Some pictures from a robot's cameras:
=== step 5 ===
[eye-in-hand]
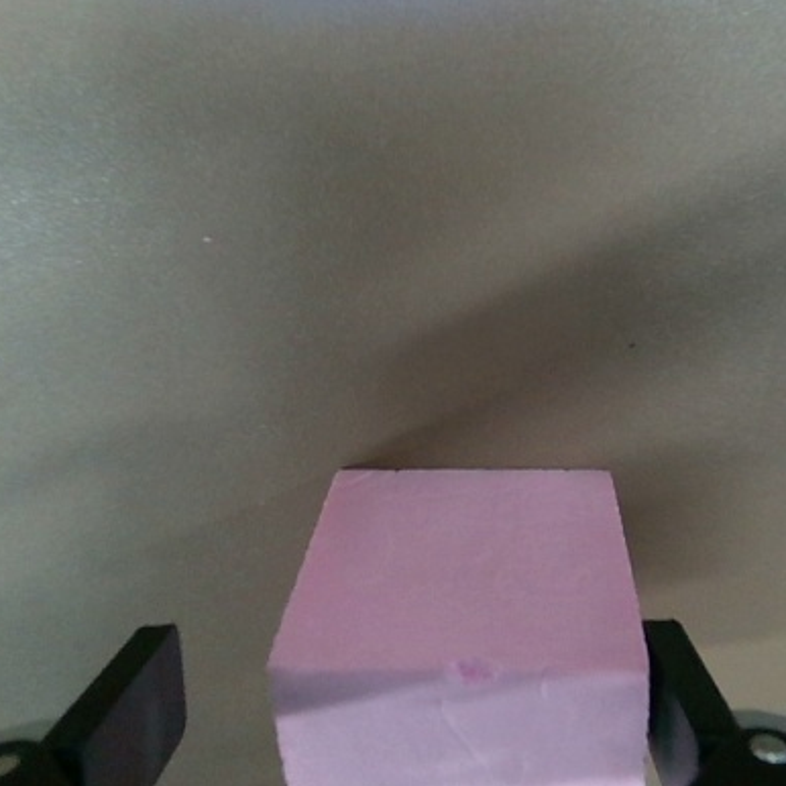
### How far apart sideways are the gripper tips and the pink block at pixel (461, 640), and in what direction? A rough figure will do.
10 mm to the right

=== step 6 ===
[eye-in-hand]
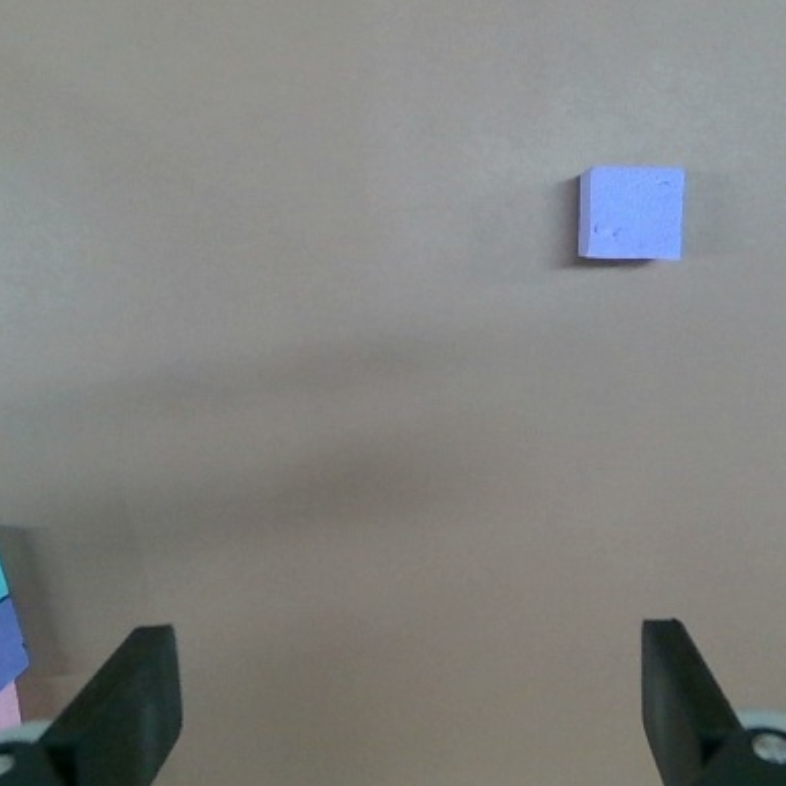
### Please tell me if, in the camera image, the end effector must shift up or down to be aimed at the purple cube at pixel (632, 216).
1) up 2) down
1)

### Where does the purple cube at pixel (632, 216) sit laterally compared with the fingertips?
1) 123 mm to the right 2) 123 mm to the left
1)

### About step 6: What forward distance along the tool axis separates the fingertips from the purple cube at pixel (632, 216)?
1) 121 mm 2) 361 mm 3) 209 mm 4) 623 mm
2)

